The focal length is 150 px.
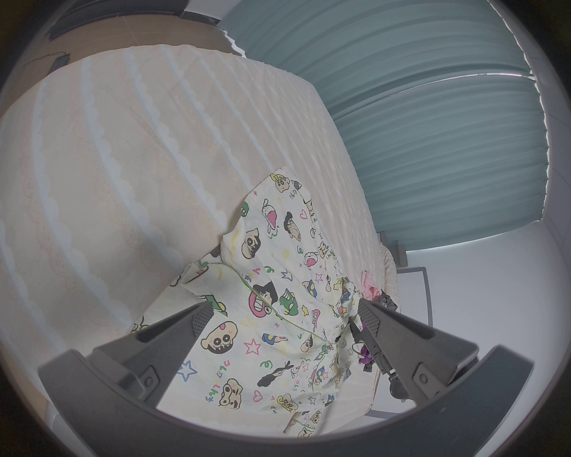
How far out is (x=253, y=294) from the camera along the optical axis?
0.198 m

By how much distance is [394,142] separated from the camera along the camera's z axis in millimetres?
1040

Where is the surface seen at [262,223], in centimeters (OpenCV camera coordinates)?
(-3.5, -0.7, 23.5)

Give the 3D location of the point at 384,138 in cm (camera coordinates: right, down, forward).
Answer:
(85.2, -77.0, 105.6)

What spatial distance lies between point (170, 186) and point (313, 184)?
1.156 feet

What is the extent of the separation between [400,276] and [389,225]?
1.982ft

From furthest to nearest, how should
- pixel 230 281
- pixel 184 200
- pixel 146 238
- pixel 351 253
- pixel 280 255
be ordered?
pixel 351 253 > pixel 280 255 > pixel 230 281 > pixel 184 200 > pixel 146 238

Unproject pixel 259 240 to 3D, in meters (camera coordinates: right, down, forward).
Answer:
(-0.037, 0.017, 0.224)

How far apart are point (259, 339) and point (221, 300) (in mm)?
88

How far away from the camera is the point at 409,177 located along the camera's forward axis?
3.780 feet

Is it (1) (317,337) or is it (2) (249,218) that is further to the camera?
(1) (317,337)

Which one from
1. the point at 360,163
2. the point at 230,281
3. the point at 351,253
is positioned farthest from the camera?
the point at 360,163

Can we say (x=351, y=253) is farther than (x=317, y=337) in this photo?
Yes

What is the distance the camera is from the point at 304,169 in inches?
15.79

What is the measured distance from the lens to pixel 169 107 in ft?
0.484

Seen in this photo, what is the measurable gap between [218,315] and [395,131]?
158.0 cm

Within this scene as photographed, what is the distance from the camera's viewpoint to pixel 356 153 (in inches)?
49.43

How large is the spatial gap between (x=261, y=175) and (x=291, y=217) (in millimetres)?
99

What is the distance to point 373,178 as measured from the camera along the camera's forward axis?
132.5cm

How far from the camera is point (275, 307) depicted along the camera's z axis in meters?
0.220

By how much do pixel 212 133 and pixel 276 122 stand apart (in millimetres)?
209

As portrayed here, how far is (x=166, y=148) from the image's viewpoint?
146 millimetres
